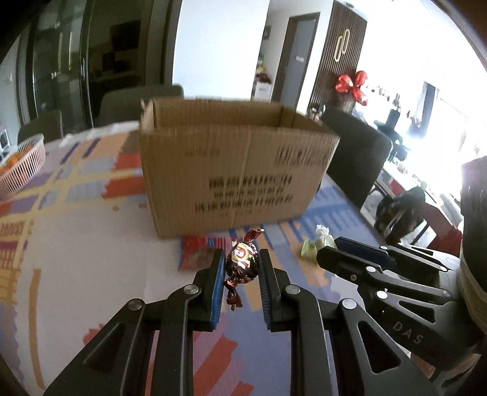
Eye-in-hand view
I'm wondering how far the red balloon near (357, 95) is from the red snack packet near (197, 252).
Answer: About 273.7 centimetres apart.
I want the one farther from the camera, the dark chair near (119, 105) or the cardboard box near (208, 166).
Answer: The dark chair is further.
